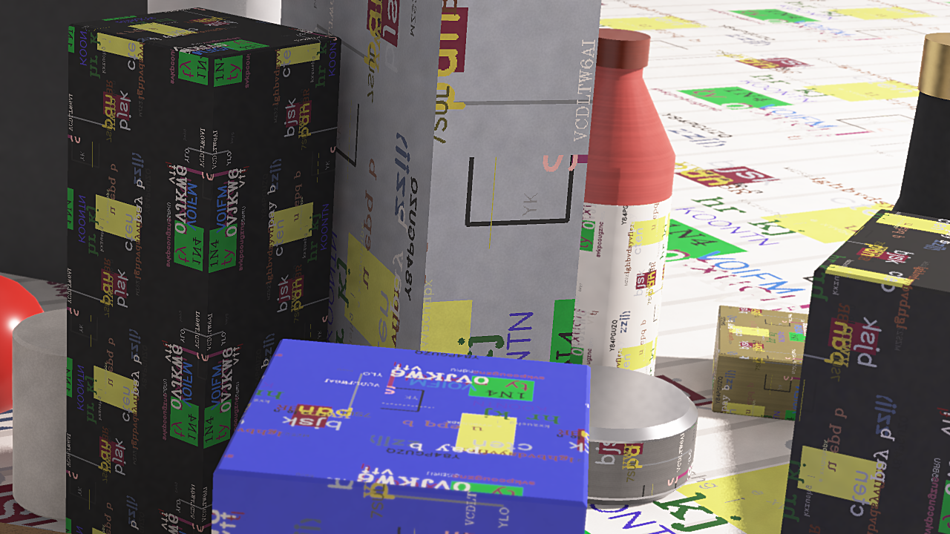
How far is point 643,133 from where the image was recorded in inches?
34.07

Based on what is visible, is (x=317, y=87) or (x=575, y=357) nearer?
(x=317, y=87)

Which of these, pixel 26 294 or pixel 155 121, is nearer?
pixel 155 121

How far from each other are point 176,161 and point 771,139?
92.7cm

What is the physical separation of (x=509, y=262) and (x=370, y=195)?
6.7cm

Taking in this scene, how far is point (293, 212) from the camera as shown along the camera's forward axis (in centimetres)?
67.7

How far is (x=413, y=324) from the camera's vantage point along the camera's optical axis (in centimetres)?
63.2

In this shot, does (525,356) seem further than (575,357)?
No

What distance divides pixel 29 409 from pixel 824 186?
763 millimetres

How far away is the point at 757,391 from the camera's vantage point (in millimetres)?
916

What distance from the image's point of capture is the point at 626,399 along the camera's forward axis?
832 millimetres

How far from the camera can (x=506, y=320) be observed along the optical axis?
2.081 ft

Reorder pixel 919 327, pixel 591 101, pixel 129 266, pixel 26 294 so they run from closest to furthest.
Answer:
pixel 919 327 → pixel 591 101 → pixel 129 266 → pixel 26 294

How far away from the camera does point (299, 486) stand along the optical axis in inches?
13.87

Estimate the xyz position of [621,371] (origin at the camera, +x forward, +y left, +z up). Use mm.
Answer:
(866, -67, -47)

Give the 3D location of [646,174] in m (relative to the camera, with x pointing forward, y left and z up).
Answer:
(0.864, -0.078, 0.042)

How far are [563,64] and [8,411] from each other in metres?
0.369

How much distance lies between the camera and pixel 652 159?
865 millimetres

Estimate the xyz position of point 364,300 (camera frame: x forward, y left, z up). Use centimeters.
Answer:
(68.0, 3.9, -1.2)

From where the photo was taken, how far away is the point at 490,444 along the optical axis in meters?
0.373

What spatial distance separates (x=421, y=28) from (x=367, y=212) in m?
0.087

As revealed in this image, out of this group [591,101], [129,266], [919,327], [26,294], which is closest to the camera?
[919,327]

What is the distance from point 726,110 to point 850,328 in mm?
1158
